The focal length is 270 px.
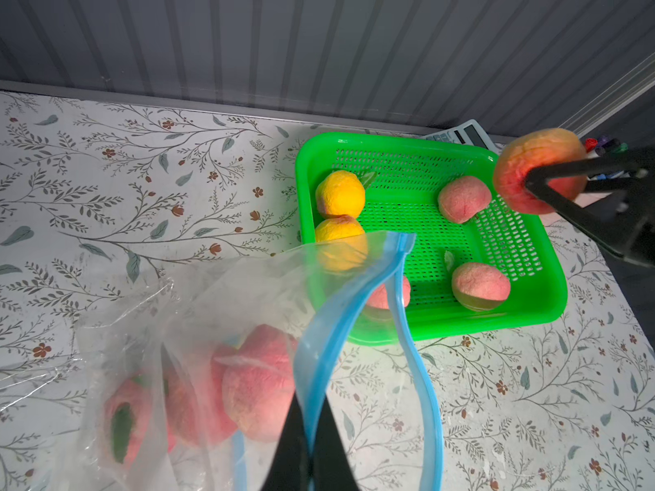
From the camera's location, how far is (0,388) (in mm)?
254

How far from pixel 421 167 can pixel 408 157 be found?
0.037 meters

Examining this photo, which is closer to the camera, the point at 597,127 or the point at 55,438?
the point at 55,438

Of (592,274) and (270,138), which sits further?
(592,274)

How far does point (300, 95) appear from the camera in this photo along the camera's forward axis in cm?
48.7

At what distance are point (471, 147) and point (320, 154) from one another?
25.4cm

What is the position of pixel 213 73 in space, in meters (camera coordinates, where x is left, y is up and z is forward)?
(0.181, 0.255, 0.424)

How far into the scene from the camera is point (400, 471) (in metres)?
0.340

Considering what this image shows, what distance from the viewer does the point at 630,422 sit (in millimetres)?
472

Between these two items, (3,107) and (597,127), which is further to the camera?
(597,127)

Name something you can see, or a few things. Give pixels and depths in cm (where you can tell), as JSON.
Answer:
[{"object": "basket", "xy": [536, 314], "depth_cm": 37.3}, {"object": "bag", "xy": [184, 339]}]

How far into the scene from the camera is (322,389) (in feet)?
0.255

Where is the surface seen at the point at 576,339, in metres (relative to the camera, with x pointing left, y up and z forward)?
(-0.435, -0.154, 0.508)

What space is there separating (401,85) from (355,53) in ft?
0.384

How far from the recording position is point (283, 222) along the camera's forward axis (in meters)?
0.416

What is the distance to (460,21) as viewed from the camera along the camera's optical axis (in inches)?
17.07

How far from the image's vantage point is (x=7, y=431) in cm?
24.5

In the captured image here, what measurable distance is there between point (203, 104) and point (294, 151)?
17.0 cm
